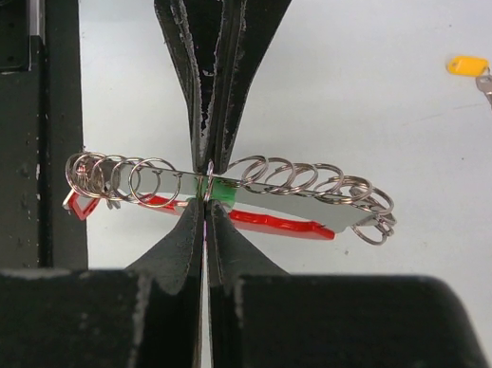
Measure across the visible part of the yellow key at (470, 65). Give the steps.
Actual size ≈ 4.9 cm
Edges: (448, 63), (488, 68)
Apparent size = √((488 - 448)² + (68 - 63)²) = 40 px
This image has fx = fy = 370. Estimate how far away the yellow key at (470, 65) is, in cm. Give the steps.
Depth = focal length · actual size / apparent size = 370 · 4.9 / 40 = 45.3 cm
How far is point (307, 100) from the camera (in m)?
0.411
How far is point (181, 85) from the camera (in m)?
0.153
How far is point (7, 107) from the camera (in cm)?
36.6
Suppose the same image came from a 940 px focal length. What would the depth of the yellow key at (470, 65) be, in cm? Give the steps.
Depth = focal length · actual size / apparent size = 940 · 4.9 / 40 = 115.2 cm
